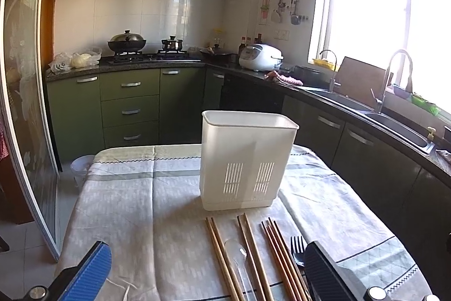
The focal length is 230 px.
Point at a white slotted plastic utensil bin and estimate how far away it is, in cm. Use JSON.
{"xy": [245, 152], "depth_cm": 33.8}
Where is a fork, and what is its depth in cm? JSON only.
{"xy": [298, 241], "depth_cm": 34.8}
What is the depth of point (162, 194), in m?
0.424
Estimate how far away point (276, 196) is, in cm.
40.9
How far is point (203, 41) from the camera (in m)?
2.165
